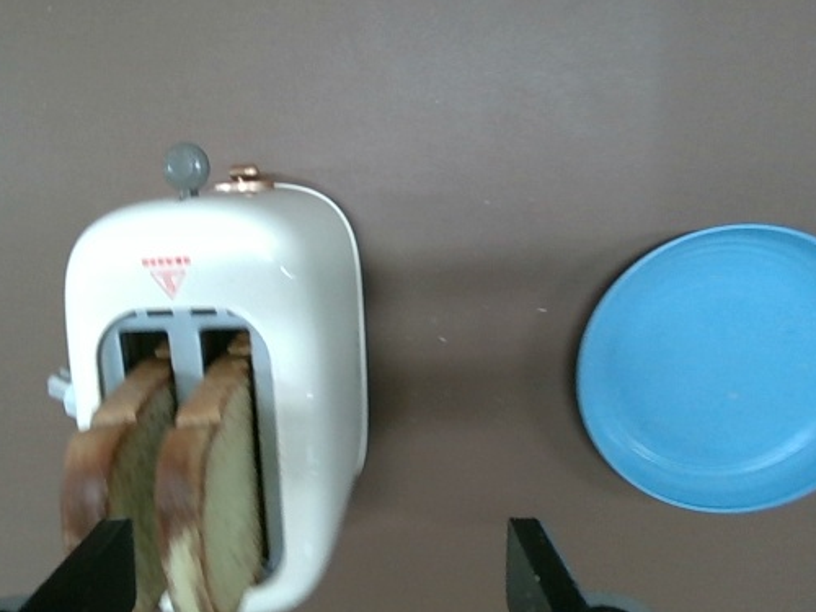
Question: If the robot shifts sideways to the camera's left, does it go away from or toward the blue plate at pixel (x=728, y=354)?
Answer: away from

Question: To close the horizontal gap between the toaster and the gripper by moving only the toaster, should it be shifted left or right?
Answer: right

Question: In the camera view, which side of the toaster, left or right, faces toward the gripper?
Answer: right

